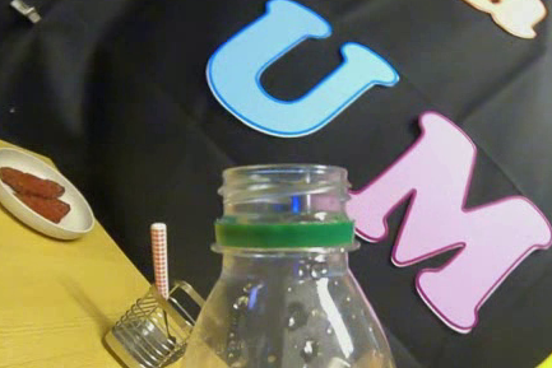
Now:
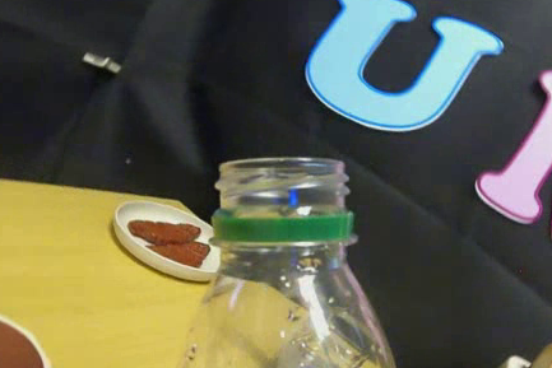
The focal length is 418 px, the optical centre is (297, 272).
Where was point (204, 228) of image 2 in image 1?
[68, 188]
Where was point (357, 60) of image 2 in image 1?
[259, 63]
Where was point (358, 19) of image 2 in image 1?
[275, 26]
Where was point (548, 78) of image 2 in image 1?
[428, 117]
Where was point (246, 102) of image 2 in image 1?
[143, 79]
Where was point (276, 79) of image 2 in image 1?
[176, 63]
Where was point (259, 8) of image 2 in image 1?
out of view
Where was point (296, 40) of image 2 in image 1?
[211, 31]
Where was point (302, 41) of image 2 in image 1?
[216, 34]
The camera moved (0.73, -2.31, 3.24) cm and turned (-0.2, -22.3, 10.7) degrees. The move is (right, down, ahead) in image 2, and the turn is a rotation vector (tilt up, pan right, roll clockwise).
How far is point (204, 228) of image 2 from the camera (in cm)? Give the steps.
Match in image 1: (68, 188)
Lens distortion: too large to triangulate
Depth ~ 70.7 cm
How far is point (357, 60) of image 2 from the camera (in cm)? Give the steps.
Match in image 1: (259, 63)
Lens distortion: too large to triangulate
Depth ~ 66.4 cm
